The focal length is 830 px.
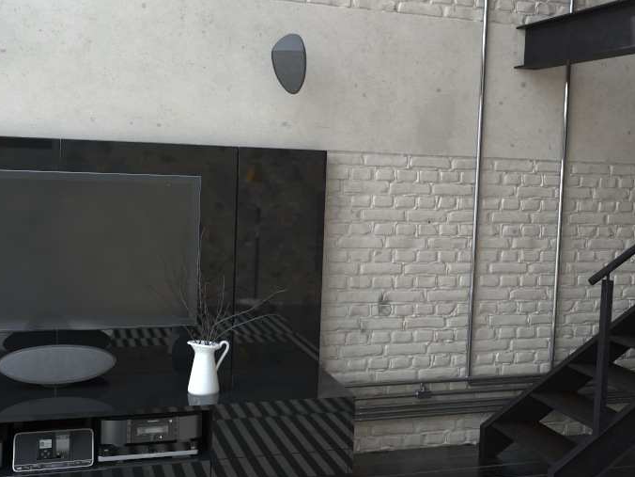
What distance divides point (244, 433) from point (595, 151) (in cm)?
277

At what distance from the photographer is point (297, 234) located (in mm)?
4468

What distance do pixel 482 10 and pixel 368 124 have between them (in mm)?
967

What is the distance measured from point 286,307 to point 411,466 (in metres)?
1.14

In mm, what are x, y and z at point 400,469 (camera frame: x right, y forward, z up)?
(458, 4584, -1263)

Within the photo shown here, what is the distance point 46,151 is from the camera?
4.06 meters

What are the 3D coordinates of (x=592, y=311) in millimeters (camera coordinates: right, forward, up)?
(1731, 5183, -462)

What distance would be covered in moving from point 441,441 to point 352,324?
932 mm

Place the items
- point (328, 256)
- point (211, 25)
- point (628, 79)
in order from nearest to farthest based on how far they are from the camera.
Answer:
1. point (211, 25)
2. point (328, 256)
3. point (628, 79)

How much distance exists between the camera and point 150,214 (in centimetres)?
417

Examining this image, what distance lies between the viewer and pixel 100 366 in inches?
158

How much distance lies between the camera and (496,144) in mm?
4859

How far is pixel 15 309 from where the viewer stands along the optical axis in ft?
13.2

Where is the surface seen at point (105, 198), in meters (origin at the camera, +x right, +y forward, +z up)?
(-1.03, 4.10, 0.20)

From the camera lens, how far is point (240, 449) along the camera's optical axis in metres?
3.86

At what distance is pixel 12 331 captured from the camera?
4.04 m

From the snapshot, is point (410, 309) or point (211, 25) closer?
point (211, 25)

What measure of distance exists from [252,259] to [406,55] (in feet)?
4.71

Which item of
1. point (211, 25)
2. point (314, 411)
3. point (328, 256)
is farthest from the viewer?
point (328, 256)

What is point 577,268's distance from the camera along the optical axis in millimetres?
5111

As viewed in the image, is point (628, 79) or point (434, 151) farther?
point (628, 79)

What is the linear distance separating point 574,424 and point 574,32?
8.02ft

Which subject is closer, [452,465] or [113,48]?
[113,48]
